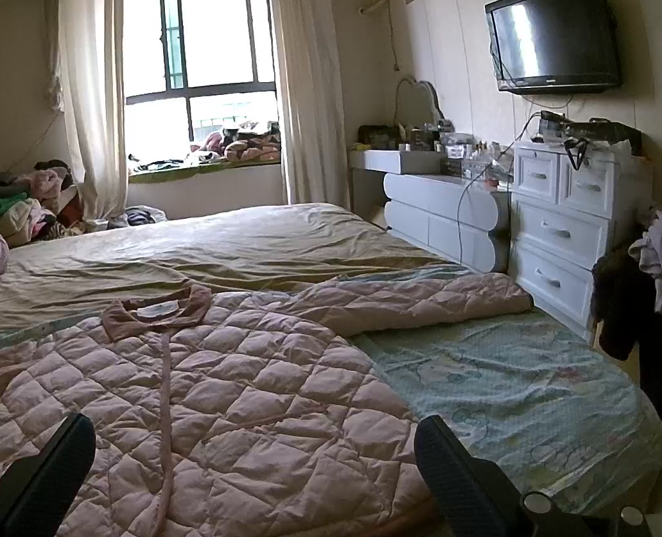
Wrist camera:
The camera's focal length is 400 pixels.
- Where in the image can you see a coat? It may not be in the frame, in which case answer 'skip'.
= (x=207, y=401)
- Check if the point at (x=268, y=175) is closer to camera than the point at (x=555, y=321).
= No.
